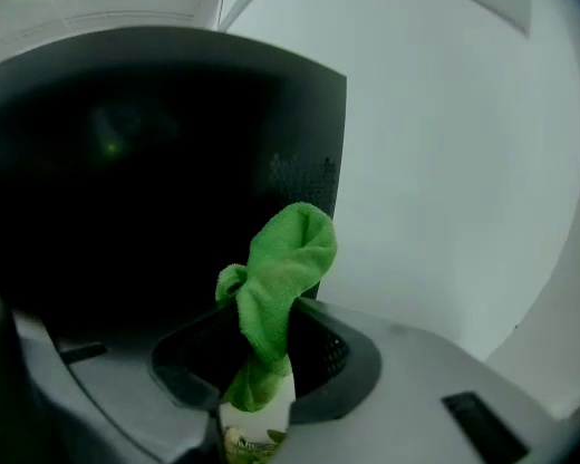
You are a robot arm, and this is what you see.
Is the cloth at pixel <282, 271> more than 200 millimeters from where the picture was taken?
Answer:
no
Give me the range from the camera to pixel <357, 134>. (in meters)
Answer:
0.352 meters
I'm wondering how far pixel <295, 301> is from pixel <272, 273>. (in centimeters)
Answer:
2.2 centimeters
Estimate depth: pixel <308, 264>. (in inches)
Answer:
4.0 inches
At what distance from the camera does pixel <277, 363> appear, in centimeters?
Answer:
9.0 centimeters
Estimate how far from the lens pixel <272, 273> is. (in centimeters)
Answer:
9.5 centimeters
